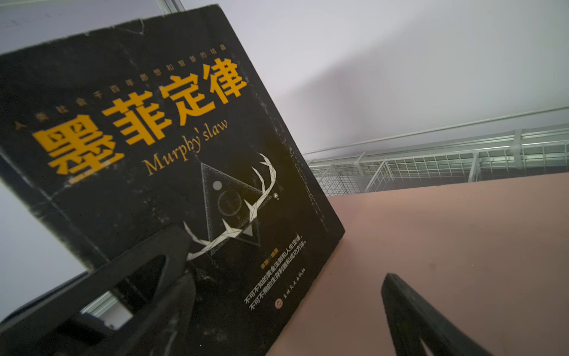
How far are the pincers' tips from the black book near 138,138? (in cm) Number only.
11.6
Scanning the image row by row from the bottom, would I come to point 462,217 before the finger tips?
no
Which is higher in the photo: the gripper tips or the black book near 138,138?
the black book near 138,138
